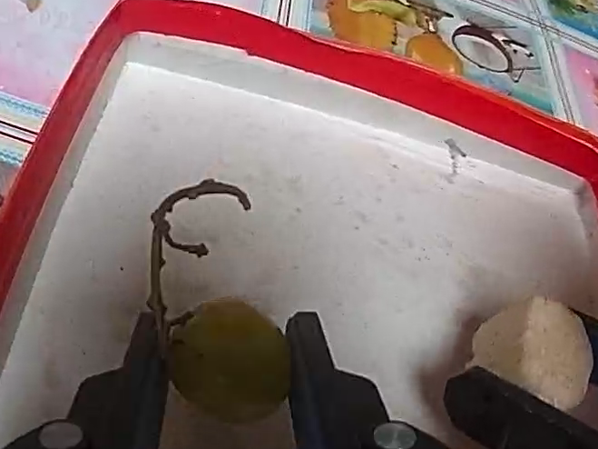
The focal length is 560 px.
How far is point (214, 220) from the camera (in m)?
0.164
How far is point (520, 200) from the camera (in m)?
0.189
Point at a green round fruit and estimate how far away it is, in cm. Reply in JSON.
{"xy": [230, 364], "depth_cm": 10.3}
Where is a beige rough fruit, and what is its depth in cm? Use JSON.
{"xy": [532, 344], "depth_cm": 11.9}
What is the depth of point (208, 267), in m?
0.156
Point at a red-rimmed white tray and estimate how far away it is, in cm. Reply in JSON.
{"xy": [416, 201], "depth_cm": 18.0}
